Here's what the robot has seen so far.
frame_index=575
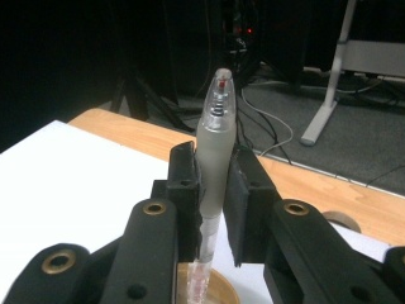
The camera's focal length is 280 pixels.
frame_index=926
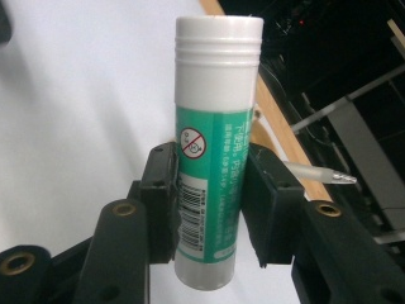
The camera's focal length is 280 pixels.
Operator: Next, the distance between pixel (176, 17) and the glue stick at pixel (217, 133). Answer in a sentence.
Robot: The vector from pixel (176, 17) to the glue stick at pixel (217, 133) has a length of 0.35m.
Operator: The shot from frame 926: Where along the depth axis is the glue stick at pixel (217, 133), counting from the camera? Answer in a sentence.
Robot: The estimated depth of the glue stick at pixel (217, 133) from the camera is 0.08m.
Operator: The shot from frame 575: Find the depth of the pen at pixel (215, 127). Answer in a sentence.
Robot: The pen at pixel (215, 127) lies at roughly 0.09m from the camera.
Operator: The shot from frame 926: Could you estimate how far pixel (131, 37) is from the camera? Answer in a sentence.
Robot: The range from the camera to pixel (131, 37) is 0.31m.
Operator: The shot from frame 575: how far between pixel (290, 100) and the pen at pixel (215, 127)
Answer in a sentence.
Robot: The direct distance between pixel (290, 100) and the pen at pixel (215, 127) works out to 1.79m.
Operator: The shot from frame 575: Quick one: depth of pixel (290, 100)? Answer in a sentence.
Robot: Along the camera's viewing axis, pixel (290, 100) is 1.77m out.
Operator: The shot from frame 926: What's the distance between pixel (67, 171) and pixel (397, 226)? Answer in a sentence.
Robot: The distance from pixel (67, 171) to pixel (397, 226) is 1.78m.
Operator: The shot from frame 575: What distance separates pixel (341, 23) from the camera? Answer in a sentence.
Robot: Looking through the camera, pixel (341, 23) is about 1.54m away.
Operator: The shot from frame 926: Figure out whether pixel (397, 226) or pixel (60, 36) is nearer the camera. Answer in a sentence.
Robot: Between pixel (60, 36) and pixel (397, 226), the one that comes first in depth is pixel (60, 36).
